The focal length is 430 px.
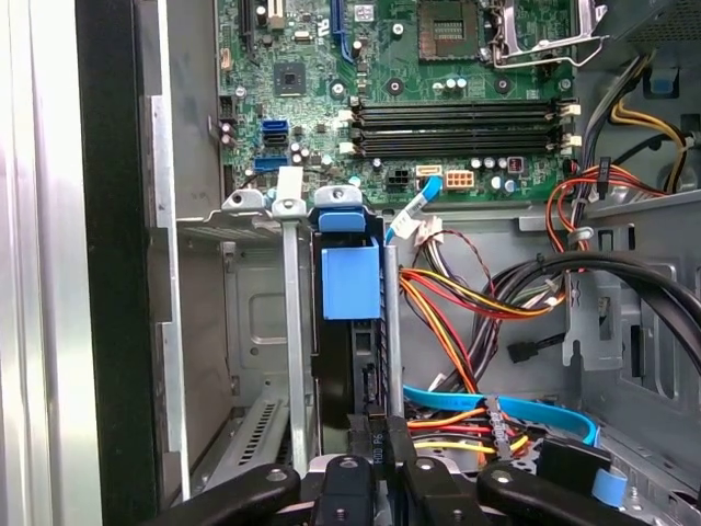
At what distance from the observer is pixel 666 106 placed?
0.32 metres

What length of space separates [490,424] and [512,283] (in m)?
0.12

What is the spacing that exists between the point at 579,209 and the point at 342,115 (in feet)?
0.56

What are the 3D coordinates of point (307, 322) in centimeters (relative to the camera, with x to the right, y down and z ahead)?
(-1.6, 2.1, 16.6)

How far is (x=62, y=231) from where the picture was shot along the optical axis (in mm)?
313

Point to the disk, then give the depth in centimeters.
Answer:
(351, 319), 16.0 centimeters

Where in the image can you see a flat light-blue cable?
(515,411)

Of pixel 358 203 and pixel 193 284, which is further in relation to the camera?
pixel 193 284

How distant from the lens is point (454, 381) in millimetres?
246

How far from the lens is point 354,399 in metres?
0.16

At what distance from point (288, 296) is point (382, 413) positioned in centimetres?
5.6

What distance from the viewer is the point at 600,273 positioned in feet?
0.86

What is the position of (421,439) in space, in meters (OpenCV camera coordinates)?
(0.027, 0.064, 0.163)

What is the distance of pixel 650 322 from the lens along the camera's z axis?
267mm

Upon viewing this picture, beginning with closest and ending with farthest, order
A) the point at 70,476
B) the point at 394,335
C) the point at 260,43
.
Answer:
the point at 394,335
the point at 260,43
the point at 70,476

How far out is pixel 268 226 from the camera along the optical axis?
0.21 meters

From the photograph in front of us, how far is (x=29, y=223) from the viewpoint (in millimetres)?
312

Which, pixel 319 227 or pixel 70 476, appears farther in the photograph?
pixel 70 476

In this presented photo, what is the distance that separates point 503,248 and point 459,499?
250 mm
